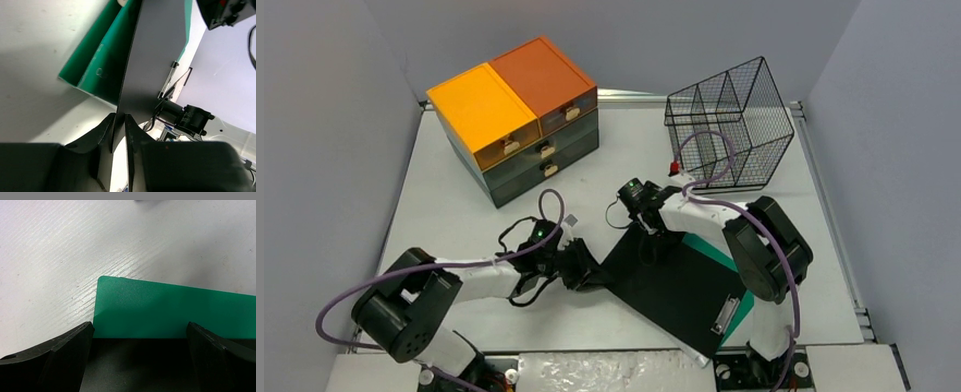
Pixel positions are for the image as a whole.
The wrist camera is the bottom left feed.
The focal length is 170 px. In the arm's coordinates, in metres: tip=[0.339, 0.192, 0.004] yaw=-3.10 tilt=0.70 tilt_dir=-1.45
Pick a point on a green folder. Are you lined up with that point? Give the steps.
Green folder: pixel (176, 312)
Spot straight below the gripper: (139, 326)
Error right in the picture ≈ 0.032 m
Error up in the picture ≈ 0.013 m
Picture right, in the arm's axes = (cos(yaw), sin(yaw)) = (cos(-3.10), sin(-3.10)) = (-0.999, -0.042)
Picture up, in the arm's axes = (-sin(yaw), cos(yaw)) = (0.042, -0.999)
Move = error right × picture right + error up × picture up = 0.032 × (-0.999, -0.042) + 0.013 × (0.042, -0.999) = (-0.031, -0.014) m
New position = tip + move = (0.339, 0.192) + (-0.031, -0.014) = (0.308, 0.178) m
Length of the move = √((-0.031)² + (-0.014)²) = 0.034 m
Lined up (within 0.02 m)? 0.034 ≥ 0.02, so no
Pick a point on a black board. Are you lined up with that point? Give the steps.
Black board: pixel (140, 372)
Spot straight below the gripper: (139, 326)
Error right in the picture ≈ 0.001 m
Error up in the picture ≈ -0.041 m
Picture right, in the arm's axes = (cos(yaw), sin(yaw)) = (cos(-3.10), sin(-3.10)) = (-0.999, -0.042)
Picture up, in the arm's axes = (-sin(yaw), cos(yaw)) = (0.042, -0.999)
Move = error right × picture right + error up × picture up = 0.001 × (-0.999, -0.042) + (-0.041) × (0.042, -0.999) = (-0.003, 0.041) m
New position = tip + move = (0.339, 0.192) + (-0.003, 0.041) = (0.336, 0.233) m
Length of the move = √((-0.003)² + 0.041²) = 0.041 m
Lined up (within 0.02 m)? 0.041 ≥ 0.02, so no
